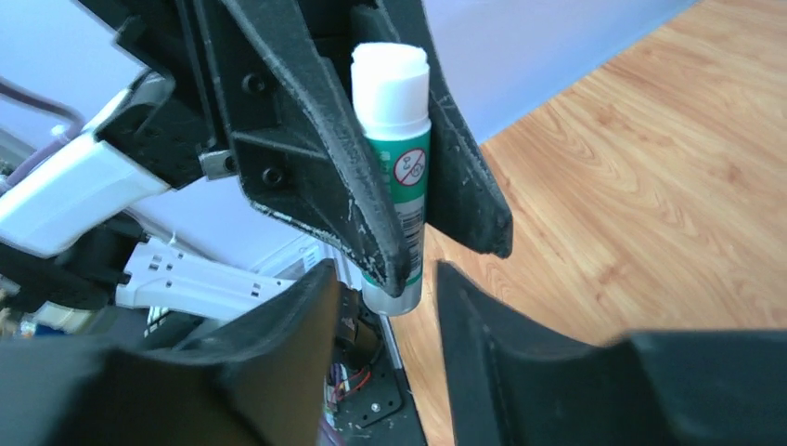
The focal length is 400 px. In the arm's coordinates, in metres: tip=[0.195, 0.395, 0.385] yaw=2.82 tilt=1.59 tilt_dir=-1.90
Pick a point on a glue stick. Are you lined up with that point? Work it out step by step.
Glue stick: at (389, 70)
Where the gripper would land, going straight down: (373, 268)
Offset right in the picture ≈ 0.046 m
Offset up in the picture ≈ -0.002 m
Picture right, in the arm's axes = (cos(yaw), sin(yaw)) = (cos(2.82), sin(2.82)) = (-0.949, 0.316)
Picture up, in the arm's axes = (-sin(yaw), cos(yaw)) = (-0.316, -0.949)
Move = offset right · picture right + offset up · picture up = 0.046 · (-0.949, 0.316) + (-0.002) · (-0.316, -0.949) = (-0.043, 0.016) m
Goal = tip + move = (0.195, 0.395) + (-0.043, 0.016) = (0.152, 0.411) m
Length of the move = √((-0.043)² + 0.016²) = 0.046 m
Lined up (within 0.02 m)? 0.046 ≥ 0.02, so no
